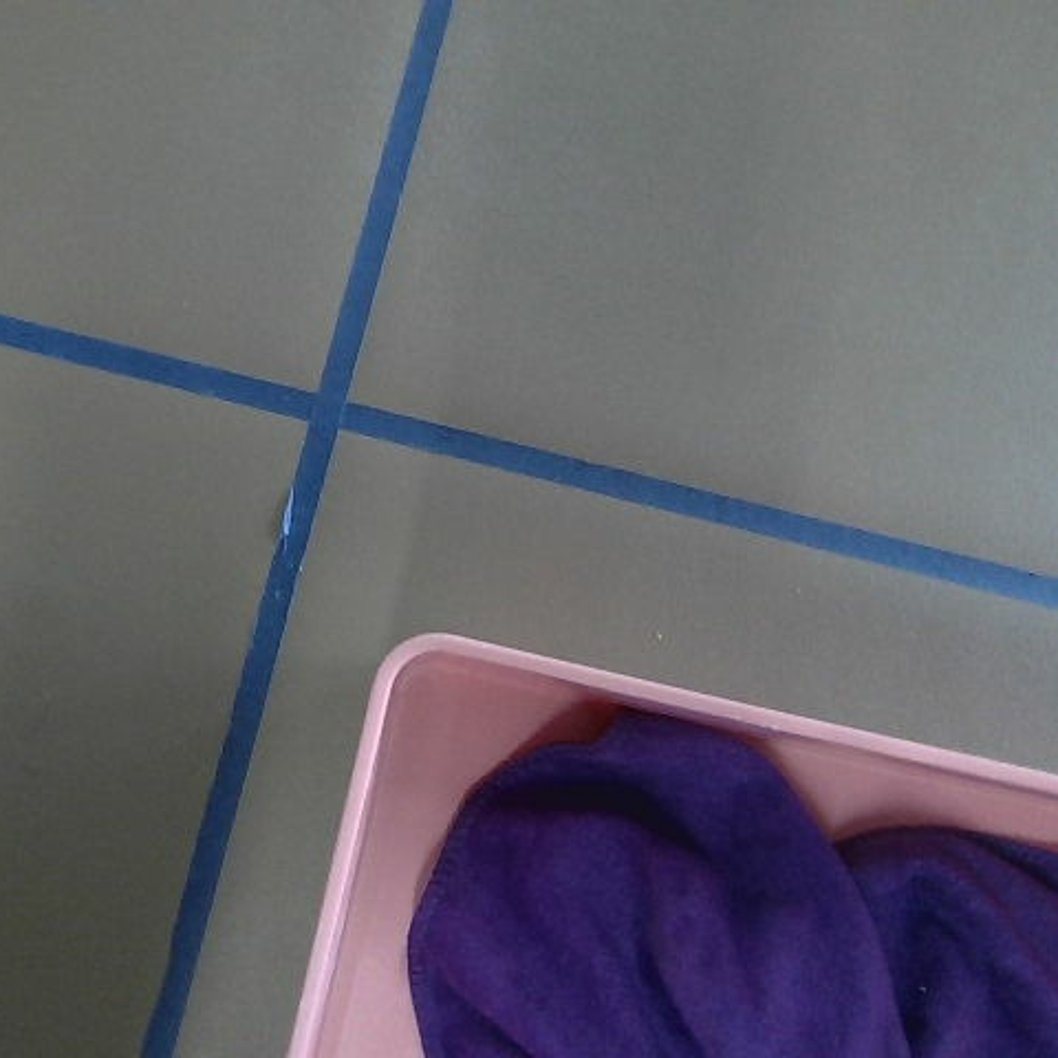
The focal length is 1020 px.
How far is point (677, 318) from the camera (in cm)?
35.9
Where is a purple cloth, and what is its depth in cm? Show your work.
Position in the image: (640, 898)
Endpoints: (428, 884), (851, 884)
Size in pixels = 851 - 428 = 423 px
True size ~ 13.2 cm
Depth = focal length * true size / size in pixels = 1020 * 13.2 / 423 = 31.8 cm
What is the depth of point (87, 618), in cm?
34.1
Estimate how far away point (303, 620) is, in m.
0.344
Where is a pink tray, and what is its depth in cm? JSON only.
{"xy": [459, 706], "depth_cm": 34.1}
